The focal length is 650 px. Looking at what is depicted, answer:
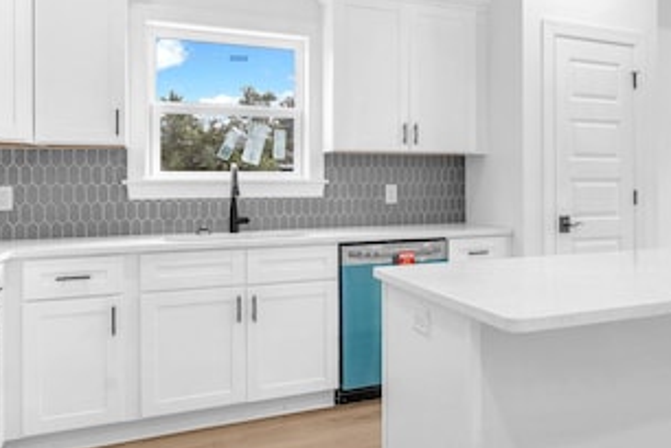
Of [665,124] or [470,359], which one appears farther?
[665,124]

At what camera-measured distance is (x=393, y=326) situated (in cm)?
205

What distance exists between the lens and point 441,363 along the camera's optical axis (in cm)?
172

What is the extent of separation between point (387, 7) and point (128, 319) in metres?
2.19

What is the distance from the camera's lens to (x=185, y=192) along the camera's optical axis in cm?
397

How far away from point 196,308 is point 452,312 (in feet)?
6.53

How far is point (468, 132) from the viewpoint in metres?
4.06

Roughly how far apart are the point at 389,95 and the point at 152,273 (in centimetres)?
163

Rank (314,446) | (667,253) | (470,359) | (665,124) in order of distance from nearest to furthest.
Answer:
1. (470,359)
2. (667,253)
3. (314,446)
4. (665,124)

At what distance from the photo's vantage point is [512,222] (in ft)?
12.6

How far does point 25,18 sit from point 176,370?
177 centimetres

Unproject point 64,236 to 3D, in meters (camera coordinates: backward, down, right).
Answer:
(-3.80, 0.05, -1.36)

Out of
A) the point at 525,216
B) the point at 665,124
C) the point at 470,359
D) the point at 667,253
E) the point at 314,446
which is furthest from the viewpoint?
the point at 665,124

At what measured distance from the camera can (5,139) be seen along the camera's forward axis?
328cm

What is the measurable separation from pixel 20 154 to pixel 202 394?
60.4 inches

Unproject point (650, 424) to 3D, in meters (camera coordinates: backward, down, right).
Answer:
(-1.70, 0.56, 0.86)

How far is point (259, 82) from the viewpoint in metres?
4.13

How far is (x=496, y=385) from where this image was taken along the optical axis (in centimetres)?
156

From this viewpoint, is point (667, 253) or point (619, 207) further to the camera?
point (619, 207)

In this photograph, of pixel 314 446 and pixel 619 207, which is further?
pixel 619 207

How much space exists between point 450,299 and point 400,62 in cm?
262

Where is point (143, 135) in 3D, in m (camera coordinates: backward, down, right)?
(-3.93, -0.51, -1.02)

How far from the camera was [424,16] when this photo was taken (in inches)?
154
